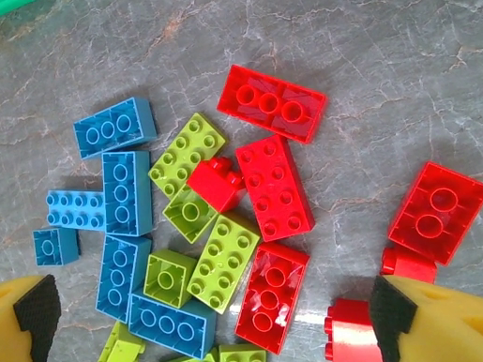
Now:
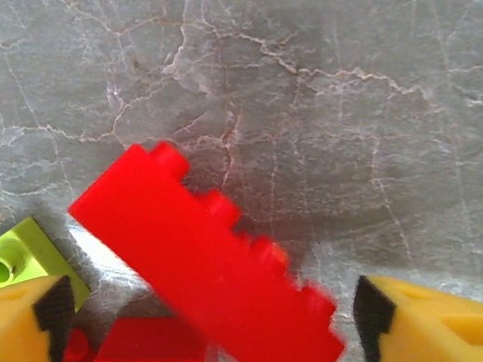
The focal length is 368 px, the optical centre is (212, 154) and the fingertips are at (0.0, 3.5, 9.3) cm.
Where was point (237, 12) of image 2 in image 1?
[264, 7]
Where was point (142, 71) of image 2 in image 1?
[235, 39]
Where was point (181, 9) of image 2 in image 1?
[245, 14]
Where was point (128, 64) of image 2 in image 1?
[230, 39]
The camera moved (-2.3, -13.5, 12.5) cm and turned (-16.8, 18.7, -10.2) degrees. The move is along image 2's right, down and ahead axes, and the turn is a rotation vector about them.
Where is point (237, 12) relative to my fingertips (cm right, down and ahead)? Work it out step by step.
Same point in image 1: (264, 7)
Lens distortion: small
Without the rotation = (264, 7) rotated by (16.8, -18.7, 10.2) degrees = (182, -135)
Parallax in y = -135 − 12 = -147 px
Pixels from centre = -135 − 154 = -289 px
Depth = (focal length × move down − pixels from centre × move ahead) ÷ parallax = (368 × (-13.5) − (-289) × 12.5) ÷ (-147) = (-4968 − (-3612.5)) ÷ (-147) = -1355.5 ÷ (-147) = 9.2 cm
Right of the camera = (x − centre x) × depth ÷ focal length = (237 − 212) × 9.2 ÷ 368 = 0.6 cm
Down from the camera = (y − centre y) × depth ÷ focal length = (12 − 154) × 9.2 ÷ 368 = -3.5 cm
From the fingertips = (right, down, depth) − fingertips = (0.6, -3.5, 9.2) − (0.0, 3.5, 9.3) = (0.6, -7.0, -0.1) cm
Between the fingers? no
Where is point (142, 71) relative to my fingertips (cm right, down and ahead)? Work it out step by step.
Same point in image 1: (235, 39)
Lens distortion: small
Without the rotation = (235, 39) rotated by (16.8, -18.7, 10.2) degrees = (142, -105)
Parallax in y = -105 − 71 = -176 px
Pixels from centre = -105 − 154 = -259 px
Depth = (focal length × move down − pixels from centre × move ahead) ÷ parallax = (368 × (-13.5) − (-259) × 12.5) ÷ (-176) = (-4968 − (-3237.5)) ÷ (-176) = -1730.5 ÷ (-176) = 9.8 cm
Right of the camera = (x − centre x) × depth ÷ focal length = (142 − 212) × 9.8 ÷ 368 = -1.9 cm
Down from the camera = (y − centre y) × depth ÷ focal length = (71 − 154) × 9.8 ÷ 368 = -2.2 cm
From the fingertips = (right, down, depth) − fingertips = (-1.9, -2.2, 9.8) − (0.0, 3.5, 9.3) = (-1.9, -5.7, 0.5) cm
Between the fingers? no
